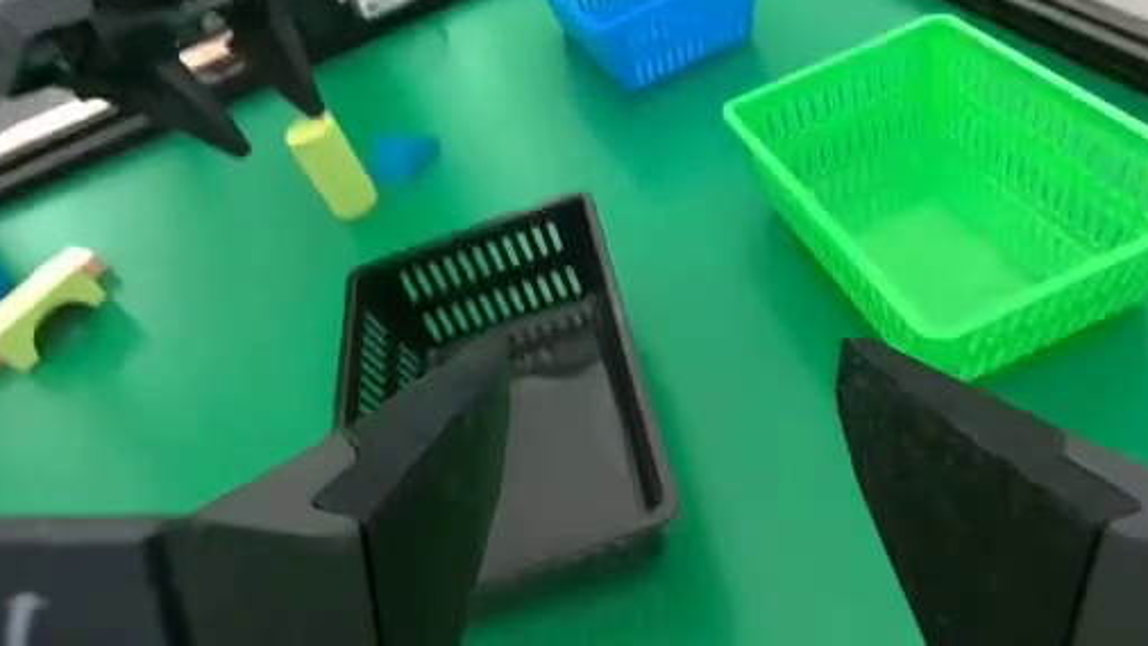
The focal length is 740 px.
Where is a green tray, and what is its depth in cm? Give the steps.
Position in the image: (985, 191)
Endpoints: (879, 38), (1111, 316)
Apparent size = √((1111 - 879)² + (316 - 38)²) = 362 px
True size ≈ 14.5 cm
Distance = focal length × true size / apparent size = 740 × 14.5 / 362 = 29.6 cm
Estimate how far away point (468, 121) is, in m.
0.478
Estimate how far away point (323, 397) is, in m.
0.342
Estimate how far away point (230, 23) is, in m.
0.428
